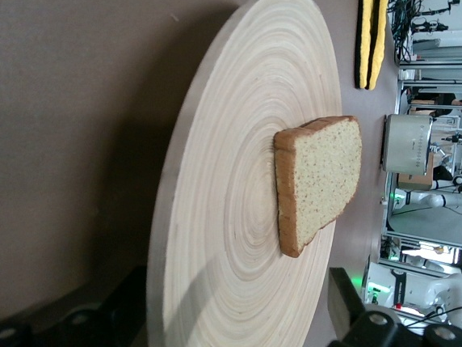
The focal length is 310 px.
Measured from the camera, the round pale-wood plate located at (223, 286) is 184 mm away.
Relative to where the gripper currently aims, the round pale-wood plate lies 12 mm left and 16 mm down.
